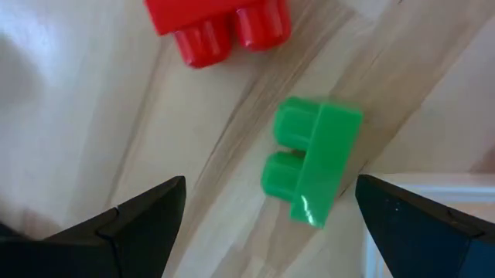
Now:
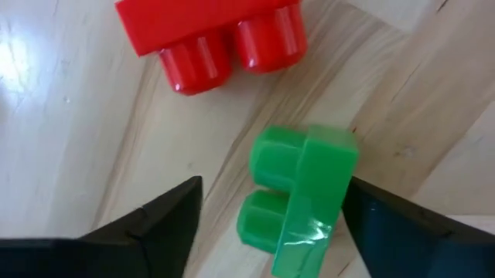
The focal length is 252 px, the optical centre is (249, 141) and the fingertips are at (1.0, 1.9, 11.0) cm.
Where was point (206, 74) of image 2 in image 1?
[211, 51]
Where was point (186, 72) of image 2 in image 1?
[196, 49]
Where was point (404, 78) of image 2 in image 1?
[373, 57]
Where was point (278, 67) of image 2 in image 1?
[267, 46]
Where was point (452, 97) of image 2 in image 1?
[411, 74]
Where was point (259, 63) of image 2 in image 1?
[253, 43]
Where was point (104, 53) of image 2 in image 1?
[126, 34]
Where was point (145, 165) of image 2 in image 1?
[158, 131]
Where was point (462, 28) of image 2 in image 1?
[417, 18]
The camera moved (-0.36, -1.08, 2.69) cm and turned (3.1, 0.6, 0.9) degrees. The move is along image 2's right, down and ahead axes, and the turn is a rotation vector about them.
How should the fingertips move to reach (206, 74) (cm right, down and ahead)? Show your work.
Match in image 1: (211, 51)
Lens distortion: small
Without the rotation = (211, 51) rotated by (-3.1, -0.6, -0.9) degrees = (208, 67)
Parallax in y = 67 - 74 = -7 px, too small to triangulate
Depth ~ 9.6 cm
Right of the camera = (x - centre x) * depth / focal length = (206 - 249) * 9.6 / 252 = -1.6 cm
Down from the camera = (y - centre y) * depth / focal length = (74 - 141) * 9.6 / 252 = -2.6 cm
From the fingertips = (right, down, depth) - fingertips = (-1.6, -2.6, 9.6) - (1.0, 1.9, 11.0) = (-2.6, -4.5, -1.4) cm
Would the fingertips close on that exact spot? no
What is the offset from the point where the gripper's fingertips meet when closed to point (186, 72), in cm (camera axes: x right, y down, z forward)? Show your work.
Match in image 1: (196, 49)
Lens distortion: small
Without the rotation = (196, 49) rotated by (-3.1, -0.6, -0.9) degrees = (193, 65)
Parallax in x = 193 - 186 = 7 px, too small to triangulate
Depth ~ 9.4 cm
Right of the camera = (x - centre x) * depth / focal length = (186 - 249) * 9.4 / 252 = -2.4 cm
Down from the camera = (y - centre y) * depth / focal length = (72 - 141) * 9.4 / 252 = -2.6 cm
From the fingertips = (right, down, depth) - fingertips = (-2.4, -2.6, 9.4) - (1.0, 1.9, 11.0) = (-3.4, -4.5, -1.6) cm
Would the fingertips close on that exact spot? no
